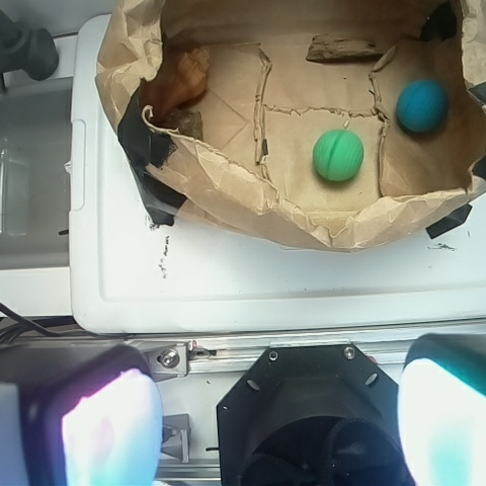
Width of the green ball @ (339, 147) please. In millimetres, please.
39
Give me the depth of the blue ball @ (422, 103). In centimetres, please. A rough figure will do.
25
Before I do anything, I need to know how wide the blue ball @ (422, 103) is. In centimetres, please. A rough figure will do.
4
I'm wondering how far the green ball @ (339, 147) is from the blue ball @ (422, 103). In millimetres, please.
74
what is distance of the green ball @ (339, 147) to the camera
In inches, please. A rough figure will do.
10
